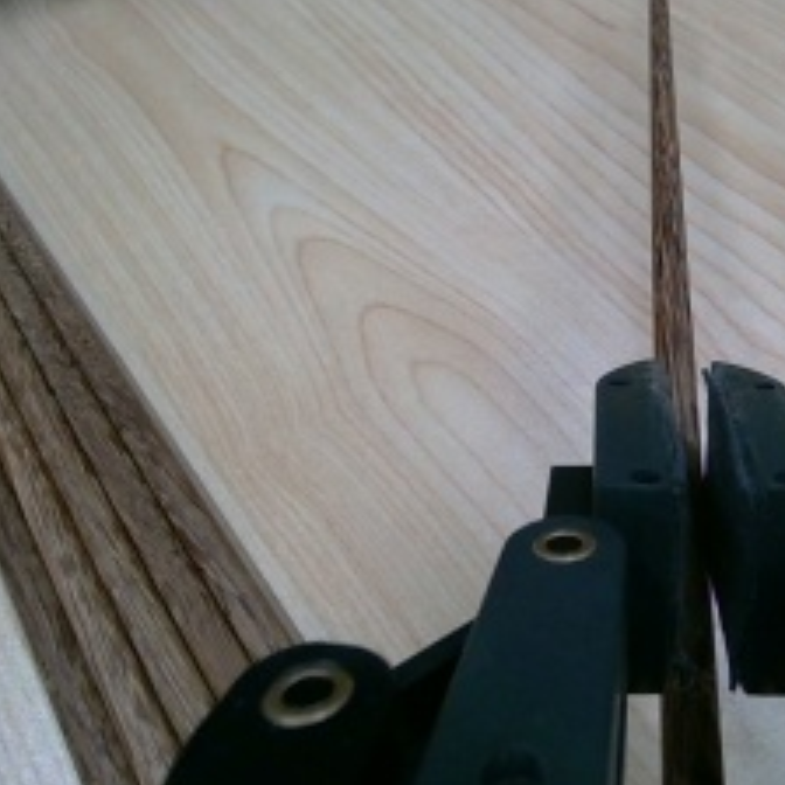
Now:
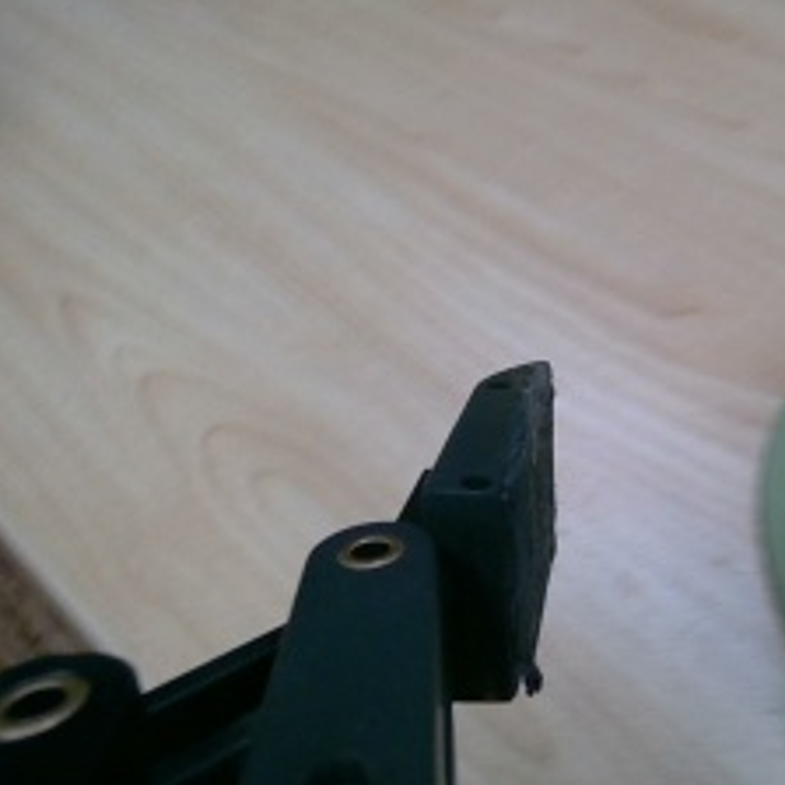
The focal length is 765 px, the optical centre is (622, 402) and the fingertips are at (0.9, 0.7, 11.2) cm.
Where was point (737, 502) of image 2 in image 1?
out of view
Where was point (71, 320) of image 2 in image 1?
[229, 172]
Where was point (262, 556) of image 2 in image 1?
[417, 454]
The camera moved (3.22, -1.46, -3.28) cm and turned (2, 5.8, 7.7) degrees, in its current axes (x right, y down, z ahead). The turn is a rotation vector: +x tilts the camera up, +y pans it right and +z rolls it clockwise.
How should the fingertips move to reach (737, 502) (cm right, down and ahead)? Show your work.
Match in image 1: out of view, so can't triangulate
Estimated depth ≈ 20.1 cm
Right of the camera = (x - centre x) * depth / focal length = (737 - 622) * 20.1 / 765 = 3.0 cm
Down from the camera = (y - centre y) * depth / focal length = (502 - 402) * 20.1 / 765 = 2.6 cm
From the fingertips = (right, down, depth) - fingertips = (3.0, 2.6, 20.1) - (0.9, 0.7, 11.2) = (2.1, 1.9, 8.9) cm
Between the fingers? no
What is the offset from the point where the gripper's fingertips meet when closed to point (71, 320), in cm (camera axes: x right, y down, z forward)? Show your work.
Match in image 1: (229, 172)
Lens distortion: small
Corrected for the turn = (229, 172) rotated by (-2, -5.8, -7.7) degrees = (102, 250)
Disparity in y = 250 - 320 = -70 px
Pixels from centre = 250 - 402 = -152 px
Depth = (focal length * move down - pixels from centre * move ahead) / disparity = (765 * (-1.46) - (-152) * (-3.28)) / (-70) = (-1116.9 - 498.56) / (-70) = -1615.46 / (-70) = 23.1 cm
Right of the camera ≈ -16.8 cm
Down from the camera ≈ -2.5 cm
From the fingertips = (right, down, depth) - fingertips = (-16.8, -2.5, 23.1) - (0.9, 0.7, 11.2) = (-17.7, -3.2, 11.9) cm
Between the fingers? no
